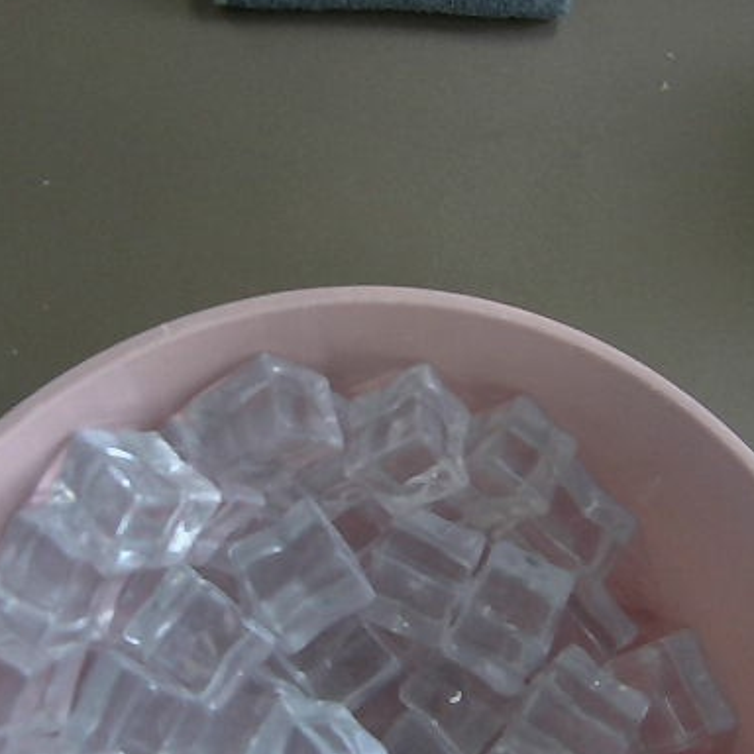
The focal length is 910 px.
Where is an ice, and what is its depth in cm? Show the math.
Position in the image: (303, 584)
Edges: (247, 610), (346, 545)
Apparent span = √((346 - 247)² + (610 - 545)²) = 118 px
Physical span ≈ 2.6 cm
Depth = focal length · physical span / apparent span = 910 · 2.6 / 118 = 20.1 cm
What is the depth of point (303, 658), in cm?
20.3
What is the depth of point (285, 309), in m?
0.174
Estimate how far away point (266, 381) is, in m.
0.190
